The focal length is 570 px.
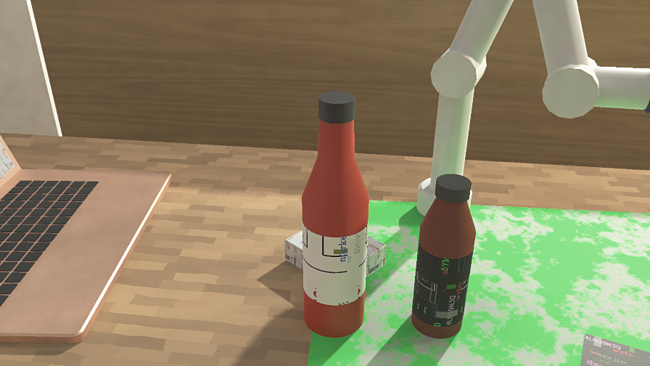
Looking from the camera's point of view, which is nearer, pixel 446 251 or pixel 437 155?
pixel 446 251

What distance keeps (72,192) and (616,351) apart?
67.6cm

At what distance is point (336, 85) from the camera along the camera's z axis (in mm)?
1108

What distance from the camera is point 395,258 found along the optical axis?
65.7 cm

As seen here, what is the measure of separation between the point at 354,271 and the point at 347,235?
0.04m

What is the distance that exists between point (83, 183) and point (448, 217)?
0.54 meters

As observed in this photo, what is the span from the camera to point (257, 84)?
1.13 meters

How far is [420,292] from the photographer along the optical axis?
0.53 metres

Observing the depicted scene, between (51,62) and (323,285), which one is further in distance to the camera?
(51,62)

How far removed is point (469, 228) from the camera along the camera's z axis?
0.49m

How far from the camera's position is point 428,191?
0.72 m

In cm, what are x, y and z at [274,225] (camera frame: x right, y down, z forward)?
(-6.4, 5.4, 72.0)

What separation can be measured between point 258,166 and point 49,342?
16.06 inches

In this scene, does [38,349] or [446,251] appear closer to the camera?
[446,251]

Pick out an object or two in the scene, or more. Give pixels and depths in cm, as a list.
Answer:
- bottle (444, 259): 49.9 cm

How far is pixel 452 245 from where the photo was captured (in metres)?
0.49

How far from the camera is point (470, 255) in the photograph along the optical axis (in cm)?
50.7

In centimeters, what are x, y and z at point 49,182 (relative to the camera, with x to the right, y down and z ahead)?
(-38.5, -0.1, 79.2)
